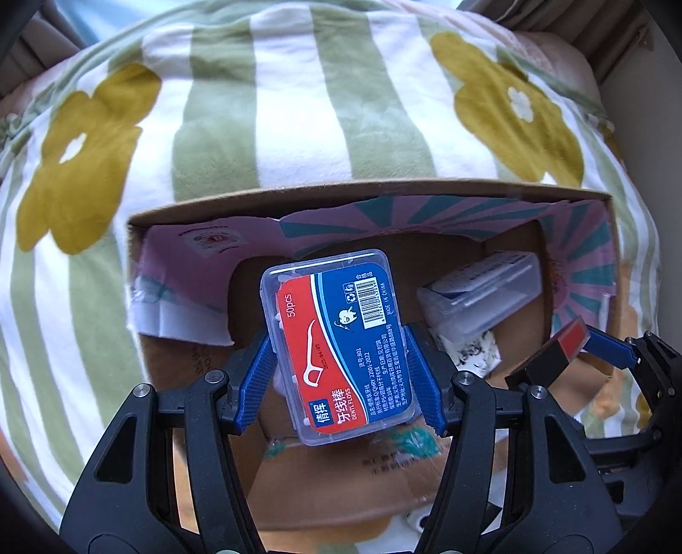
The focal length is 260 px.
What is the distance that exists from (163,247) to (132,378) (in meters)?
0.15

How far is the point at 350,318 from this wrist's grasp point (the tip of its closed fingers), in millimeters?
34

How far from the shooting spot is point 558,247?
0.635 feet

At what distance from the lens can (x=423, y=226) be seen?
16.6 centimetres

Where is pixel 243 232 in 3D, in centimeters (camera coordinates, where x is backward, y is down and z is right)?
(-11.8, -1.4, -4.6)

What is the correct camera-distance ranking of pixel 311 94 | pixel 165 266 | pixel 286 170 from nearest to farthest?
pixel 165 266
pixel 286 170
pixel 311 94

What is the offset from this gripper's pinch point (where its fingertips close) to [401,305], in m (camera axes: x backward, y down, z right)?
(-0.064, -0.002, 0.046)

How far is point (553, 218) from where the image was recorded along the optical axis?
191mm

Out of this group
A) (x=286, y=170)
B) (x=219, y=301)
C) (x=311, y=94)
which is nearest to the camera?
(x=219, y=301)

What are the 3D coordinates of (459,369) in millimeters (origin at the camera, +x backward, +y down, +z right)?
(-180, 84, 93)

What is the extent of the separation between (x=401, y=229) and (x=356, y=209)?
70mm

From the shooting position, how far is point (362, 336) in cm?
9.9

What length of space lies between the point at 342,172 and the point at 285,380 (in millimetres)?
146

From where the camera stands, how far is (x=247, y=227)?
0.362 ft

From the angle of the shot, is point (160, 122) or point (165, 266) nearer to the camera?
point (165, 266)

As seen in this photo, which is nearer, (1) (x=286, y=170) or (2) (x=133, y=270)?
(2) (x=133, y=270)

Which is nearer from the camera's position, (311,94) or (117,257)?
(117,257)

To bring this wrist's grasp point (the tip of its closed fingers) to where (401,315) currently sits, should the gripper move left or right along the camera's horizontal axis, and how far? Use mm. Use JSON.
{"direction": "right", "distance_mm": 47}

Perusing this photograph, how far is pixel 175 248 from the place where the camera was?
10.6cm

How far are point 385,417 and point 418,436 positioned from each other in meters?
0.09

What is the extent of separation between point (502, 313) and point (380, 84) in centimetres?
24.6

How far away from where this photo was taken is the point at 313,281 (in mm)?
100

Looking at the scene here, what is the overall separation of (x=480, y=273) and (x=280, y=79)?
256mm

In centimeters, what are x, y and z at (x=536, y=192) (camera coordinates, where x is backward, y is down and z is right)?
(-11.0, -3.8, 10.5)

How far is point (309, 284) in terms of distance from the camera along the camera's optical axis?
10.0 cm

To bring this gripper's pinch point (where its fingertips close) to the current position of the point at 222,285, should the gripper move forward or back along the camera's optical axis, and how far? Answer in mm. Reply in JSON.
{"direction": "forward", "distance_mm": 28}

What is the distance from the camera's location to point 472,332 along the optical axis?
6.12 inches
